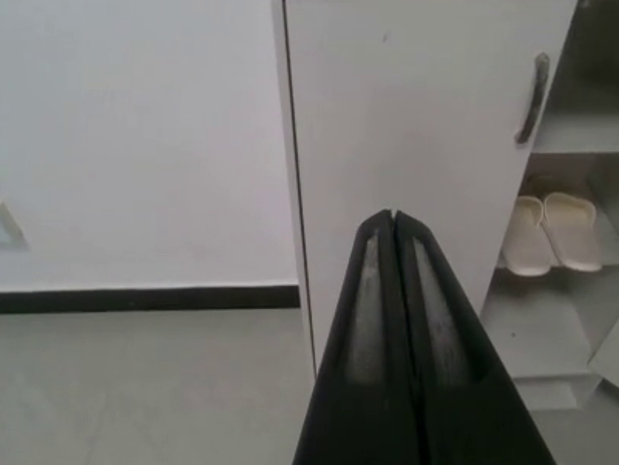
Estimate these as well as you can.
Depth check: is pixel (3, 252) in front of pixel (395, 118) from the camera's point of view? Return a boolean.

False

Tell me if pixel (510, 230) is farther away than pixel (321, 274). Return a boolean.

True

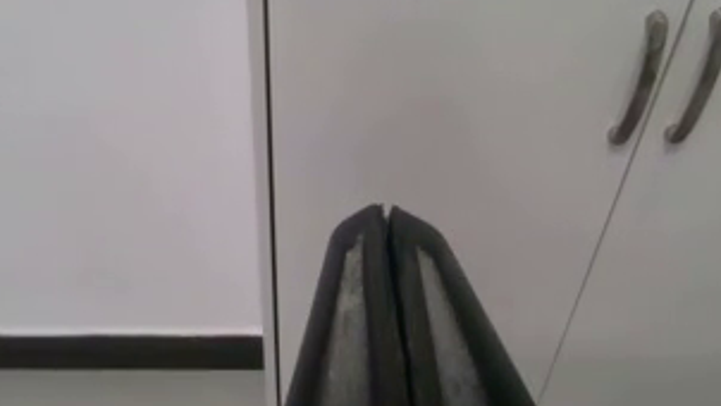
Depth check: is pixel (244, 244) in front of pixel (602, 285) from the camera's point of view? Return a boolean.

False

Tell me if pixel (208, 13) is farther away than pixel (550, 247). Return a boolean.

True

